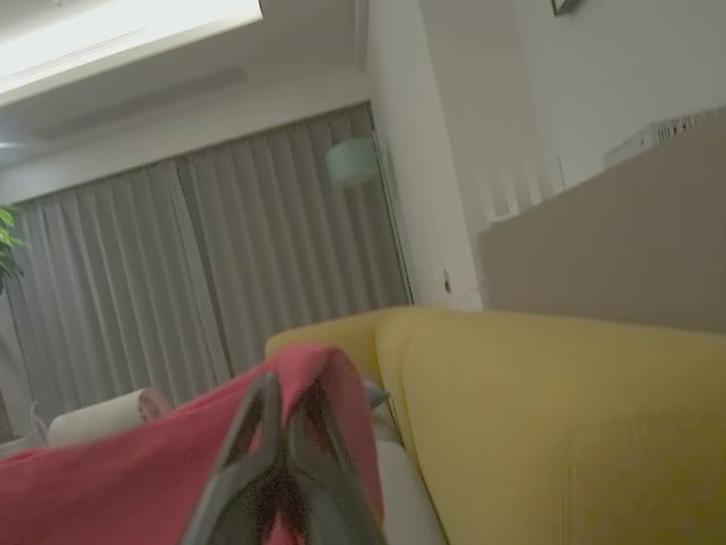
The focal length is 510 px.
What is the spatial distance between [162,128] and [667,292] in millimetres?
3700

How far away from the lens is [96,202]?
3739mm

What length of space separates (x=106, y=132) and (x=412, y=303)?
2.594 metres

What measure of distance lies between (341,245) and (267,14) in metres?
1.505

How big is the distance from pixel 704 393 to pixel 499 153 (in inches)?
57.05

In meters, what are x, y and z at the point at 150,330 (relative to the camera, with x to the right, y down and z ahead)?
(-1.599, 0.426, 3.668)

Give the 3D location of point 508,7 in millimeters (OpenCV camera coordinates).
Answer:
(446, -823, 1816)

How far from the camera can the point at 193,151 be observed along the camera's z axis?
12.366ft

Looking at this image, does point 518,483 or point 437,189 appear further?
point 437,189

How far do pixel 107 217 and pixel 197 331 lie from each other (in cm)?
111.7

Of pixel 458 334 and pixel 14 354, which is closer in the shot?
pixel 458 334

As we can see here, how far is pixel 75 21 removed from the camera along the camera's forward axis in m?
2.623

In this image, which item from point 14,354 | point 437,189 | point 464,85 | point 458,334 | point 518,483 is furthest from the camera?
point 14,354

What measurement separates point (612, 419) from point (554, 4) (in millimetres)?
1328

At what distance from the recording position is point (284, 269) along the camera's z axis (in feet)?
12.284

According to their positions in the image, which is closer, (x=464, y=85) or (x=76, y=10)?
(x=464, y=85)

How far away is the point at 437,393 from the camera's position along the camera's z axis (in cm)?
89.4

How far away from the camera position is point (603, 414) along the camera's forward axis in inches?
16.86

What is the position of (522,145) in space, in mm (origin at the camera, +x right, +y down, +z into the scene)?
(492, -391, 1784)

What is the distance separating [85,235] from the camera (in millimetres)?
3718

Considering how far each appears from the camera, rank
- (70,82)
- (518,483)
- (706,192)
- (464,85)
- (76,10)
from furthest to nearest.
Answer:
(70,82)
(76,10)
(464,85)
(706,192)
(518,483)

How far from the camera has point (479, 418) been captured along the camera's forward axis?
61.0 centimetres

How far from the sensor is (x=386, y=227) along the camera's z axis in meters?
3.781
